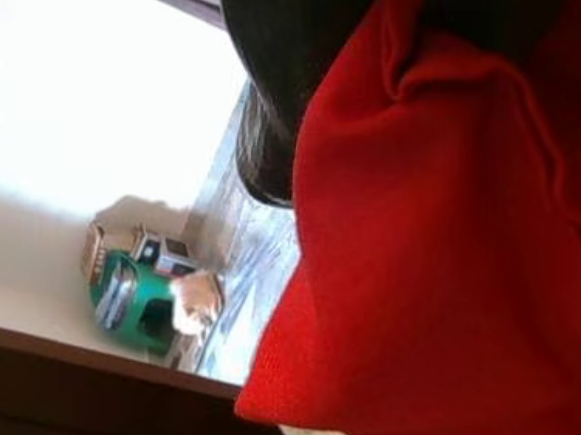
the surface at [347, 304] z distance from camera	6.6 cm
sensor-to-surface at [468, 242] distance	5.9 cm
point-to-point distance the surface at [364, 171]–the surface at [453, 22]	1.7 cm
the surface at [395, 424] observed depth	7.5 cm
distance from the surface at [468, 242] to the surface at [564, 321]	1.4 cm
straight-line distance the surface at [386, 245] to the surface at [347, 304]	0.9 cm
